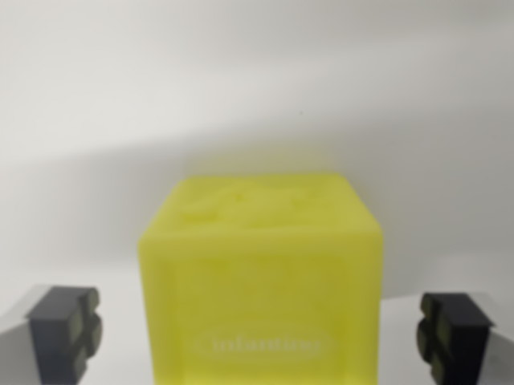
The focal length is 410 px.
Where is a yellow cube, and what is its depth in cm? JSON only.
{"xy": [260, 281], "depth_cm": 9.3}
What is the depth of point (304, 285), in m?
0.093
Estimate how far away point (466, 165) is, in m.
0.135
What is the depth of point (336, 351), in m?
0.097
